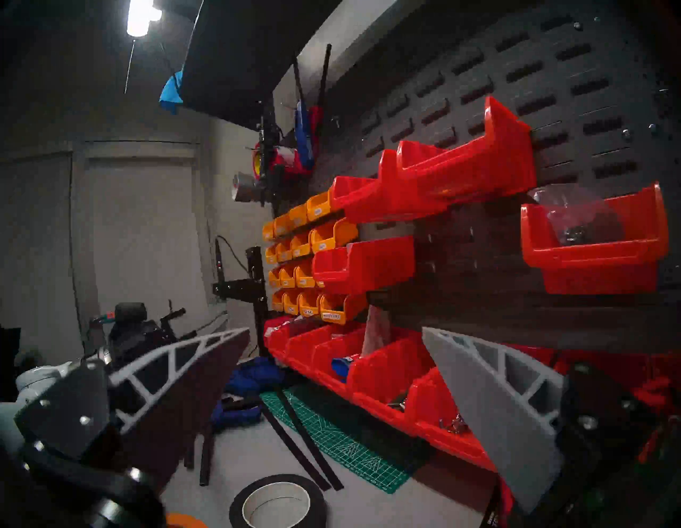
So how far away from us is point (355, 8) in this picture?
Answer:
The camera is 63.9 cm from point (355, 8).
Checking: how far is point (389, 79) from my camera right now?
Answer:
Roughly 45.9 cm from the viewpoint.
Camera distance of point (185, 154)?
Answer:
Point (185, 154) sits about 215.8 cm away.
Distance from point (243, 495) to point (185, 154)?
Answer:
My estimate is 257.8 cm.
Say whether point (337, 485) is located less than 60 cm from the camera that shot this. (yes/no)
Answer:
Yes
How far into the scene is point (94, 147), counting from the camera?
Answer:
That's 172.5 cm.
